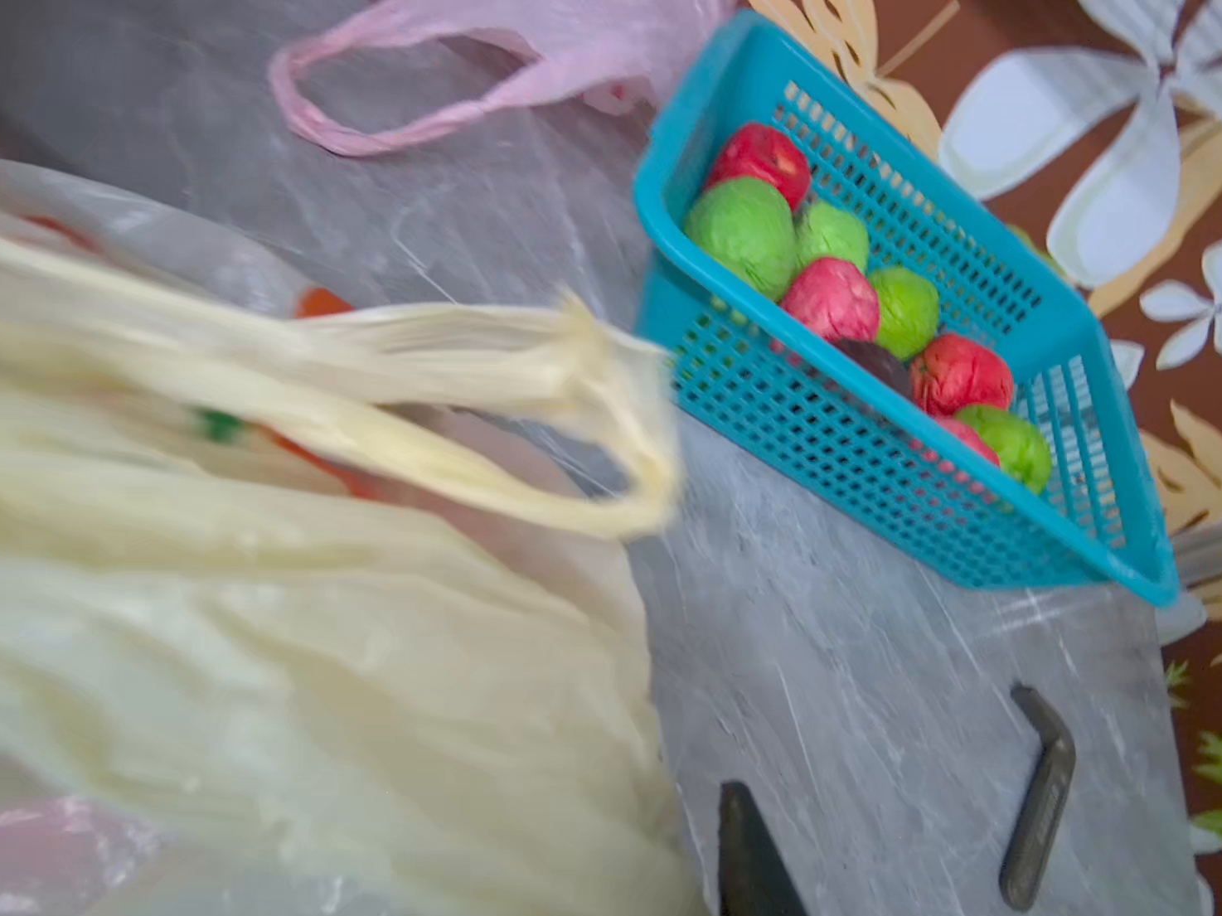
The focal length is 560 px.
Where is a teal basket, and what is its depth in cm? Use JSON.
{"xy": [762, 381], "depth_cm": 28.3}
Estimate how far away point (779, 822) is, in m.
0.253
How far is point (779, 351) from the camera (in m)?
0.253
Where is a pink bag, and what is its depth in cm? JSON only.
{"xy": [613, 53], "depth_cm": 29.6}
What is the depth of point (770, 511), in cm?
33.0
